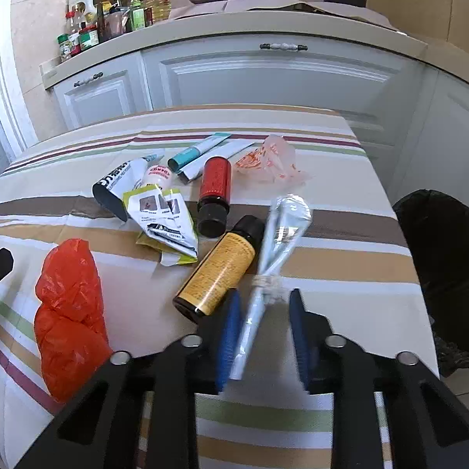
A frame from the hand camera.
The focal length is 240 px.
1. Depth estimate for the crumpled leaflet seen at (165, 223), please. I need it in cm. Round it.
Around 14 cm.
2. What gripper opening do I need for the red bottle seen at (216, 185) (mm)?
Around 21 mm.
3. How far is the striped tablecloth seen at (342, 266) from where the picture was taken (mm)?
Around 145 mm.
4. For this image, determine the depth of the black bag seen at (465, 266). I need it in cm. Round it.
Around 32 cm.
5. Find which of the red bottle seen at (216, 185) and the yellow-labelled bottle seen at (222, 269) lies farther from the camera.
The red bottle.
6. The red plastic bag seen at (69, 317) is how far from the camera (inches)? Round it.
Around 3 in.
